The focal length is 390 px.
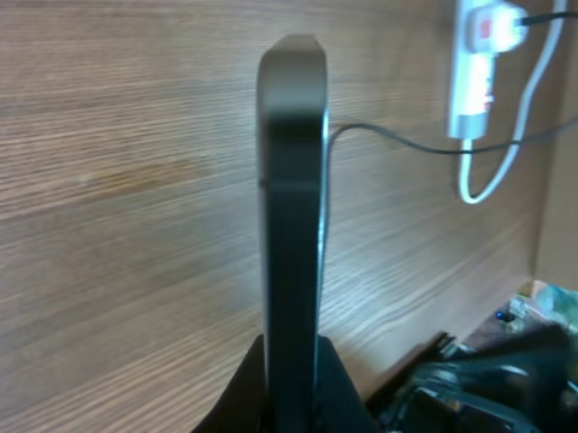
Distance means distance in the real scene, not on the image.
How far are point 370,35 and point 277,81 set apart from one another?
0.356 metres

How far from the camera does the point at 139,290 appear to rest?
274 mm

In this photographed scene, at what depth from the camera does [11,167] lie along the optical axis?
21.2 cm

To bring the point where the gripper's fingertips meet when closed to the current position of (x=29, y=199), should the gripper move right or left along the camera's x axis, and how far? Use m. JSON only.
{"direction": "left", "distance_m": 0.147}

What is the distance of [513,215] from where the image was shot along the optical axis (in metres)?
0.691

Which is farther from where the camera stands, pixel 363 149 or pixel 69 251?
pixel 363 149

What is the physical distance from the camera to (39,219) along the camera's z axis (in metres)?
0.226

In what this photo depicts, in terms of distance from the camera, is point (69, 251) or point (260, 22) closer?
point (69, 251)

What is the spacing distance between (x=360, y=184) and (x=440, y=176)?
0.155m

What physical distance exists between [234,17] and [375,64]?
159mm

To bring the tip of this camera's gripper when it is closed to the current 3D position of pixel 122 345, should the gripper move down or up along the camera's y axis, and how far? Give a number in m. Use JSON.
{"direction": "down", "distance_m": 0.057}

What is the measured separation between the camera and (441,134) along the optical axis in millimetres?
477

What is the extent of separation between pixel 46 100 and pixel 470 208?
541 mm

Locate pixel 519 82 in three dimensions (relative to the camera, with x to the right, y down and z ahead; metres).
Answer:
(0.354, -0.206, 0.589)

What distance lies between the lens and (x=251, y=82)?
0.964 feet

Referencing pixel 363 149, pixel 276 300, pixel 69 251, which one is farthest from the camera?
pixel 363 149

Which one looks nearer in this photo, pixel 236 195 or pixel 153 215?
pixel 153 215

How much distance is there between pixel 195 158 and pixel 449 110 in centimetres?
34.2

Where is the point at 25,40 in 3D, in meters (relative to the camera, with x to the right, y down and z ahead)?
(-0.137, -0.092, 0.204)

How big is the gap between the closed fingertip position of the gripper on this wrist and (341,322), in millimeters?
352

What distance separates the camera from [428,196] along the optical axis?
49.1cm

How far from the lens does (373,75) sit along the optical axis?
0.378 metres

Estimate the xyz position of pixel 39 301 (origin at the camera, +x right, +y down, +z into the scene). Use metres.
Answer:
(-0.150, 0.051, 0.235)

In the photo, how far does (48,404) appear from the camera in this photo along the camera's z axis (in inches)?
9.90

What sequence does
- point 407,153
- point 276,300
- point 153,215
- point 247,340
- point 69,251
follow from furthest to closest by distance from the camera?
point 407,153, point 247,340, point 153,215, point 69,251, point 276,300

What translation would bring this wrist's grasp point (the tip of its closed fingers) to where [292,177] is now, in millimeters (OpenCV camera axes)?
(0, -39, -42)

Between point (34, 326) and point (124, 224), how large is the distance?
80mm
